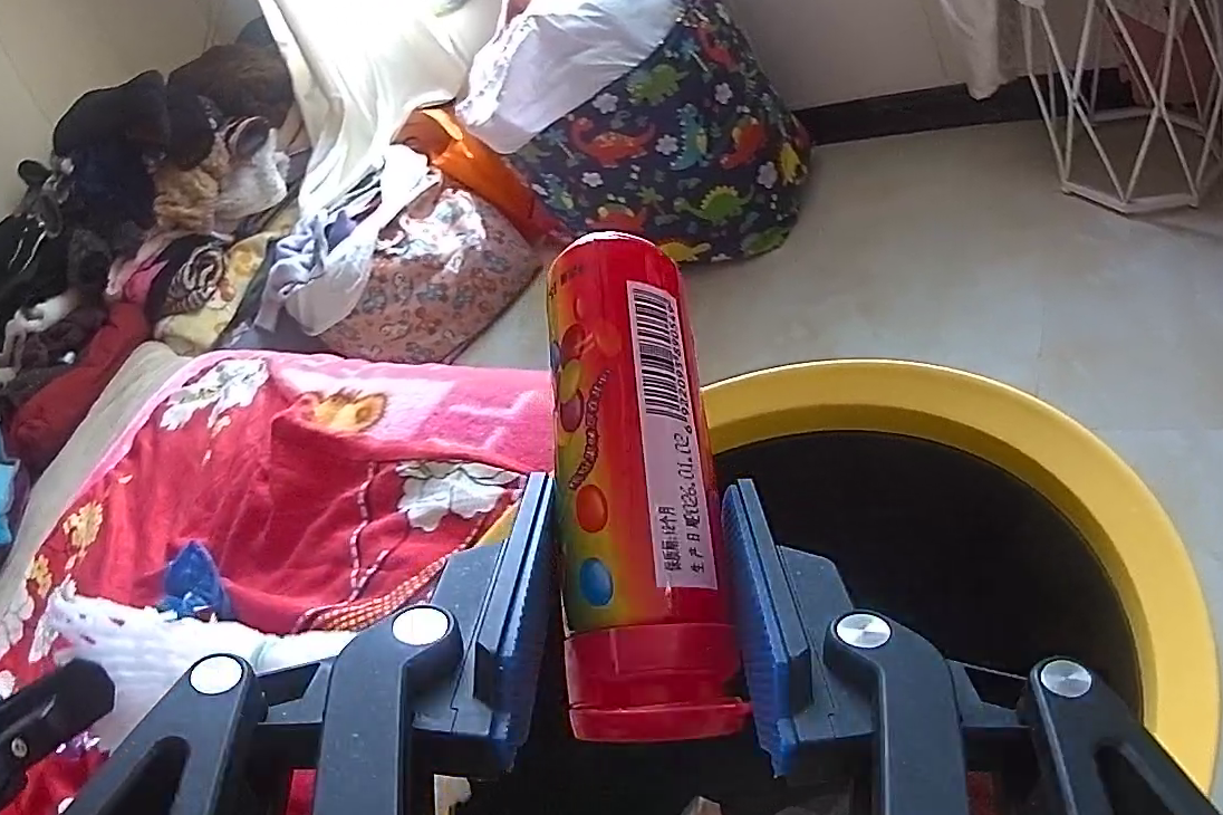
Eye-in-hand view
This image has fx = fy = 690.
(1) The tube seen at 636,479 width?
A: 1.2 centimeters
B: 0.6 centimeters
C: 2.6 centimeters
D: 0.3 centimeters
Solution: C
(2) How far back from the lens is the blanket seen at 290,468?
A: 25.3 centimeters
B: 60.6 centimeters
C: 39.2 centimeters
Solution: C
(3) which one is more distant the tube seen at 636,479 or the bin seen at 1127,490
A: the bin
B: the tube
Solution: A
